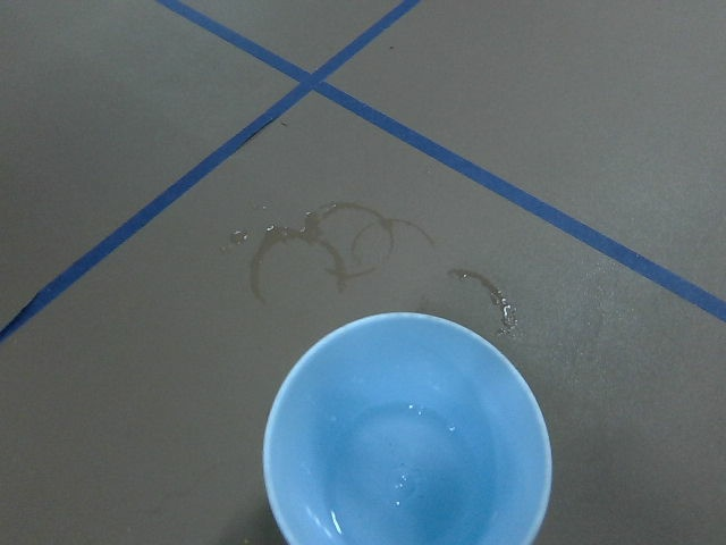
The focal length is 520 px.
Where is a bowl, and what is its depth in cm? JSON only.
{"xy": [406, 432], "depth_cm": 21.8}
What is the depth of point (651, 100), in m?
0.32
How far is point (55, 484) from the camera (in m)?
0.22
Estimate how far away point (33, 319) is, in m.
0.26
